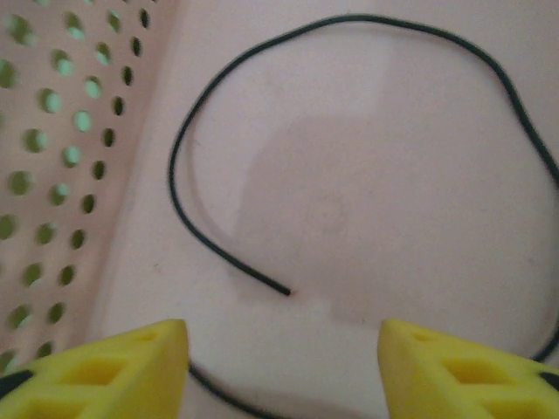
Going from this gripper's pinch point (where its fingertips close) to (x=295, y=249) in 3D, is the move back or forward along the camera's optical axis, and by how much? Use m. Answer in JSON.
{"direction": "forward", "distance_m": 0.053}

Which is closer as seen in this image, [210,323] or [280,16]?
[210,323]

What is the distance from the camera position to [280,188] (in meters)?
0.153

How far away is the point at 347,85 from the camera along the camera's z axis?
0.520 ft

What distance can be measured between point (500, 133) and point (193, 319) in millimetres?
154

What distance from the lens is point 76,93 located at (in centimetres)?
12.7

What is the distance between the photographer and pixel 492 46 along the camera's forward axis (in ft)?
0.501

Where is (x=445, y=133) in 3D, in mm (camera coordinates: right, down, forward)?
(71, -32, 148)

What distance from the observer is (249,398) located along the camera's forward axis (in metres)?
0.137

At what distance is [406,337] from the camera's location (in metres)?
0.078

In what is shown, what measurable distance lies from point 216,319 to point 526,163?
146 mm

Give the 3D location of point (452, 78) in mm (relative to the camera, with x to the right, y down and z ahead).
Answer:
(76, -58, 153)

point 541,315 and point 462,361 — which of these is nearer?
point 462,361

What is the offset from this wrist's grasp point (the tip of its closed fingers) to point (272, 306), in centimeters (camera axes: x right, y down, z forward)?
(-0.5, 0.7, 5.0)

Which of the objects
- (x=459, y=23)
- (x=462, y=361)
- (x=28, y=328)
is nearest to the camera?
(x=462, y=361)

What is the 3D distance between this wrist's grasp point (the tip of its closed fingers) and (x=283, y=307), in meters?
0.050

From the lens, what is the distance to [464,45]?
15.3 centimetres

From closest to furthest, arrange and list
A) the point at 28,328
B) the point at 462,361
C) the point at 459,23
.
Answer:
the point at 462,361
the point at 28,328
the point at 459,23

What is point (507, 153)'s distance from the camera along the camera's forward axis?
14.3 centimetres

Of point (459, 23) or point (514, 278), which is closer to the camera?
point (514, 278)

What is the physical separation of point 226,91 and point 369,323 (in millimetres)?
124

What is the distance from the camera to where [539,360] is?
125 millimetres

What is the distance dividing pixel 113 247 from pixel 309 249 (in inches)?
3.52

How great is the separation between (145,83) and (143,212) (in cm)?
6.2

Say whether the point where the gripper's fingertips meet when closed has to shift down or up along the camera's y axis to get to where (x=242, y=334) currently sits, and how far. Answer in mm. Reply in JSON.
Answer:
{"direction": "down", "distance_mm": 18}

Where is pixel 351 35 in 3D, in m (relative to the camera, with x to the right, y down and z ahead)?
(0.033, -0.082, 0.163)

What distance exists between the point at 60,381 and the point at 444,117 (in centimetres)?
15.9
